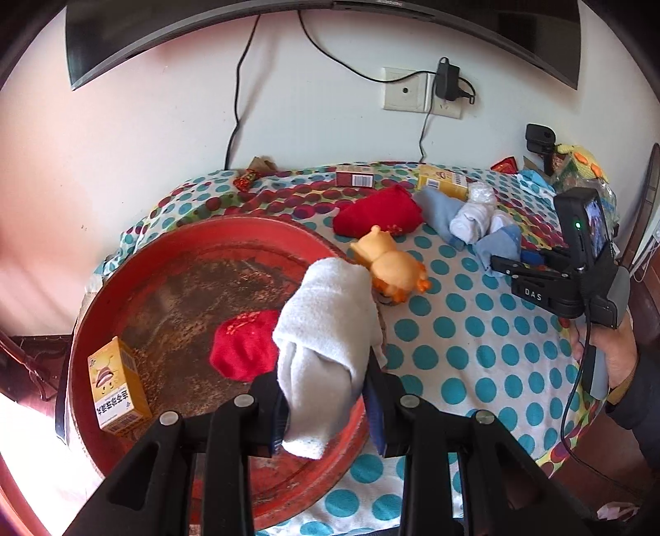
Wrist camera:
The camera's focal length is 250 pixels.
Pixel (343, 455) — depth?
[a] 2in
[b] 3in
[c] 5in
[d] 9in
[c] 5in
Is pixel (227, 427) at a shallower depth than the white sock near (328, 334)?
[a] Yes
[b] No
[a] Yes
Give me the range from the camera to pixel (224, 143).
[a] 23in
[b] 15in
[c] 6in
[d] 10in
[b] 15in
Please give distance of the white sock near (328, 334) from pixel (224, 143).
[a] 62in
[b] 41in
[c] 17in
[d] 27in
[c] 17in
Which one is farther, camera-wise: pixel (504, 354) or pixel (494, 249)?
[a] pixel (494, 249)
[b] pixel (504, 354)
[a] pixel (494, 249)
Between pixel (223, 121) and pixel (391, 339), which is nearer the lens?
[a] pixel (223, 121)
[b] pixel (391, 339)
[b] pixel (391, 339)
